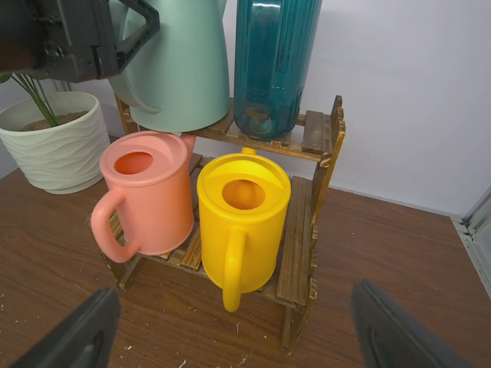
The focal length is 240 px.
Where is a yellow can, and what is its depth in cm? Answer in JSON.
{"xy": [242, 185], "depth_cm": 24.9}
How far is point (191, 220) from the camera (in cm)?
33.1
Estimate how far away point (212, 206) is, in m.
0.216
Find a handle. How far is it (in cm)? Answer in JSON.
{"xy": [238, 236], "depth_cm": 20.6}
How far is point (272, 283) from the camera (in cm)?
29.6
